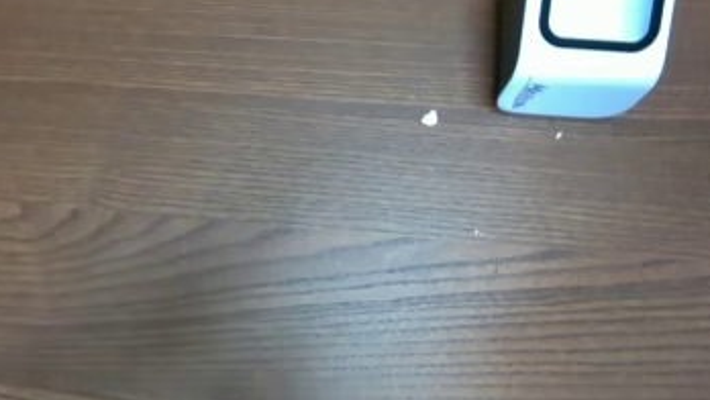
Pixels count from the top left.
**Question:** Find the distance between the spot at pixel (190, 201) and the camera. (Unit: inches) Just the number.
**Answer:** 17.6

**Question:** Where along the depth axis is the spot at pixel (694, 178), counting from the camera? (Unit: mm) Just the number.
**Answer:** 497

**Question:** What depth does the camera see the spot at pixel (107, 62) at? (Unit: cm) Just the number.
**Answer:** 45.6

